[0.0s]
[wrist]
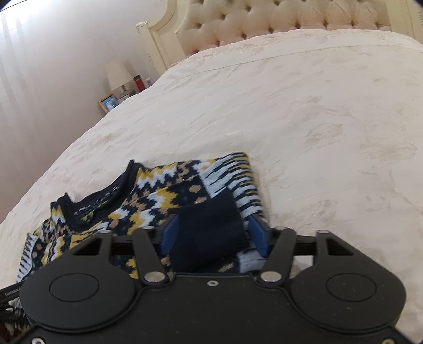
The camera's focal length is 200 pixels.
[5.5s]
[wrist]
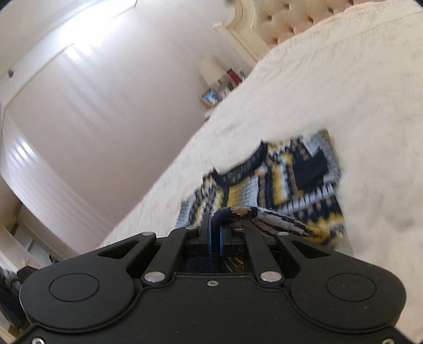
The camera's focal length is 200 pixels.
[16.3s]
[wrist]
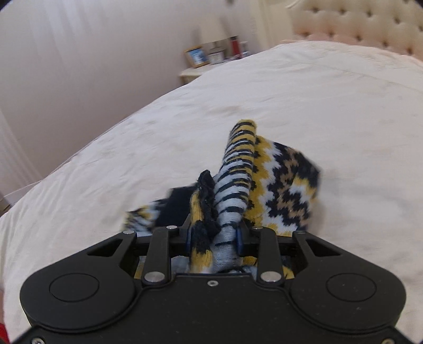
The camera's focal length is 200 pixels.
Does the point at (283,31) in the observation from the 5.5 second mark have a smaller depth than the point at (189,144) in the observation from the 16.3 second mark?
nope
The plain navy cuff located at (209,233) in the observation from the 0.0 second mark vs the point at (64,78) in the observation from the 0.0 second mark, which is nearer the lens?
the plain navy cuff located at (209,233) in the observation from the 0.0 second mark
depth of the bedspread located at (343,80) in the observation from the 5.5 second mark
41.2 cm
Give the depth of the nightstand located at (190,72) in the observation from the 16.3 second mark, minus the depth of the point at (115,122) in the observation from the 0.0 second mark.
66.8 cm
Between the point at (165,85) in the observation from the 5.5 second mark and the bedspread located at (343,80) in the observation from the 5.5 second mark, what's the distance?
152.4 cm
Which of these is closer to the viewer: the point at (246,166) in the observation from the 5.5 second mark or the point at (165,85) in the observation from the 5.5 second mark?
the point at (246,166) in the observation from the 5.5 second mark
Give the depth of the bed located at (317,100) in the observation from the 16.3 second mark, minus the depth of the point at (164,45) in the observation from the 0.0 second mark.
-65.4 cm
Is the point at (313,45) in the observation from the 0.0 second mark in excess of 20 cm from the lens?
yep
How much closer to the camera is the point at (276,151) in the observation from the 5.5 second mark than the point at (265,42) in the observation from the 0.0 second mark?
22.4 cm
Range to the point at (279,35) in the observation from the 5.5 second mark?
100.1 cm
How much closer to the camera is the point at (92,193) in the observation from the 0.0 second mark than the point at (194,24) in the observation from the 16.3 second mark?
92.4 cm
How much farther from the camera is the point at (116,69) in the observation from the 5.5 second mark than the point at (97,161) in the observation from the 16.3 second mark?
89.6 cm
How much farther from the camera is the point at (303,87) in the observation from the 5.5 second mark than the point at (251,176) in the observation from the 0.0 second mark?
36.4 cm
